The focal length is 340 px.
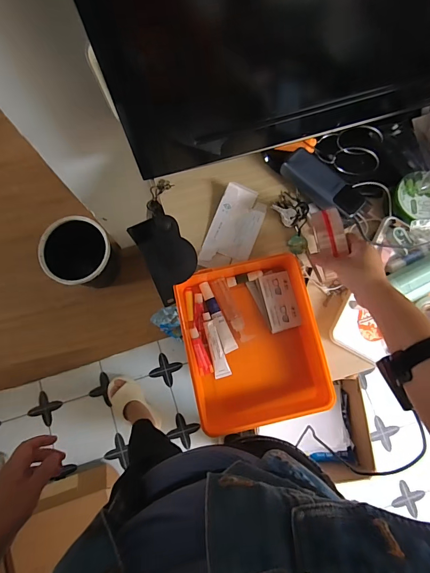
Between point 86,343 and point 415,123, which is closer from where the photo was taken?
point 415,123

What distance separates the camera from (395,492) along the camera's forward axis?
1216 millimetres

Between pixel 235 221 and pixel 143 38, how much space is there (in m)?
0.337

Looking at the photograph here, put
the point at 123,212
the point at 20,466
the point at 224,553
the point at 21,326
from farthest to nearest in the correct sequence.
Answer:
the point at 21,326 > the point at 123,212 > the point at 20,466 > the point at 224,553

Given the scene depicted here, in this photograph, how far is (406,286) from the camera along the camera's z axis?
563 millimetres

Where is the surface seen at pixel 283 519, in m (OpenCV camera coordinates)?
(0.040, 0.137, 0.201)

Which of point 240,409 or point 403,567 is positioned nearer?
point 403,567

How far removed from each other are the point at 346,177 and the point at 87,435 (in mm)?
1225

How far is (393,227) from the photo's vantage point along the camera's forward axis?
0.603 metres

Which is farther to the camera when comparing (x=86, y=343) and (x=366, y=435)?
(x=86, y=343)

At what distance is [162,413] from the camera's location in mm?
1272

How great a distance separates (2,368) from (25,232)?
23.22 inches

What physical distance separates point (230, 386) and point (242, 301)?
0.151 meters

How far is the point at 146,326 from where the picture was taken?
4.438 feet

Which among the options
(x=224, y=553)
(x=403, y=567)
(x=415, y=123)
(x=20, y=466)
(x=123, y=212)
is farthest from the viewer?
(x=123, y=212)

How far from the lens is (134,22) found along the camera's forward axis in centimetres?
54.9

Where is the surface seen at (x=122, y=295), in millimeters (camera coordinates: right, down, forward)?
(-362, 37, 1339)

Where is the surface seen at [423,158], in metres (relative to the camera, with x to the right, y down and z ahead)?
(0.384, -0.235, 0.629)

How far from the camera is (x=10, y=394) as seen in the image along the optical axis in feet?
4.219

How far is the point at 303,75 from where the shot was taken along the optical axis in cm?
69.3

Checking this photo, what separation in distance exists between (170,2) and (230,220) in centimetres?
37.2

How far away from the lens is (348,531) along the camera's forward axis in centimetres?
19.1

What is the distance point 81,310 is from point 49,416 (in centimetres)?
41.1
